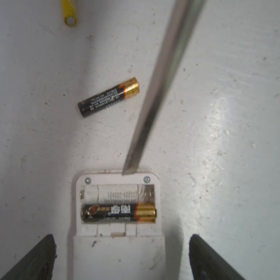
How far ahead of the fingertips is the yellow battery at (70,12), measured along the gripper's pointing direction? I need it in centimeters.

7.9

